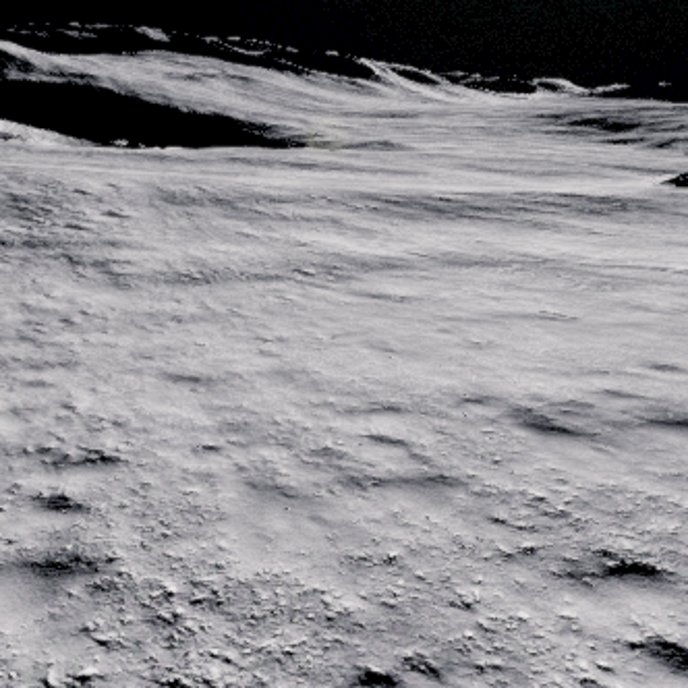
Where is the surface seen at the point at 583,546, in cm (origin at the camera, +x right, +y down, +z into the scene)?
(223, 188, 696)

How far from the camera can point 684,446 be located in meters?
9.21

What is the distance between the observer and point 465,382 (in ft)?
37.3

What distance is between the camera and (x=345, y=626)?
18.7 feet

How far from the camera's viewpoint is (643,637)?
5809 mm

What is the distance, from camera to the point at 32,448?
849 cm

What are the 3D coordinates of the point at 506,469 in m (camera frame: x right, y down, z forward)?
(1.88, 1.43, 8.43)

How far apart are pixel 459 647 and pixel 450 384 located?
599 cm

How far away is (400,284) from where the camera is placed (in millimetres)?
19388

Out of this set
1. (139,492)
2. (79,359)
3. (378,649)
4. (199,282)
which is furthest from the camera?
(199,282)

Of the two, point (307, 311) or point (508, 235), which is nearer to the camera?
point (307, 311)

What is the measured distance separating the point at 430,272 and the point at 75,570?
16763mm

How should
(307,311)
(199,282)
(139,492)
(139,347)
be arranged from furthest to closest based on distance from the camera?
(199,282) → (307,311) → (139,347) → (139,492)

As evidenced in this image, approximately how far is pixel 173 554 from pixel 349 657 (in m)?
2.03

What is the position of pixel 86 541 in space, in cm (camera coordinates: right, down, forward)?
(-259, 194, 661)

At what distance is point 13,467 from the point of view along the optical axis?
8.01 m

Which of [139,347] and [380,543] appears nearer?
[380,543]

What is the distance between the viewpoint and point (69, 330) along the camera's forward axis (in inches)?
545

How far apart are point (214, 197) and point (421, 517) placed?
29.3 meters

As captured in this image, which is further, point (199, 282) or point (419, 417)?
point (199, 282)

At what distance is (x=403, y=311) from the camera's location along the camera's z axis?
16.2m

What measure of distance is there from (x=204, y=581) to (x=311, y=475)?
2.22 metres

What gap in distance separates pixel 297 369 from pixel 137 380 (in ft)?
9.03
